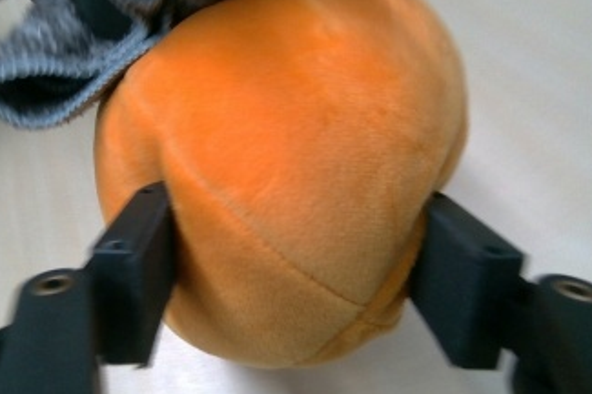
Q1. How wide is the orange plush ball, so I know how far to open the claw? [centimetres]
A1. about 7.0 cm

Q2. From the camera's point of view, is the grey cloth @ (55, 68) or the orange plush ball farther away?
A2. the grey cloth

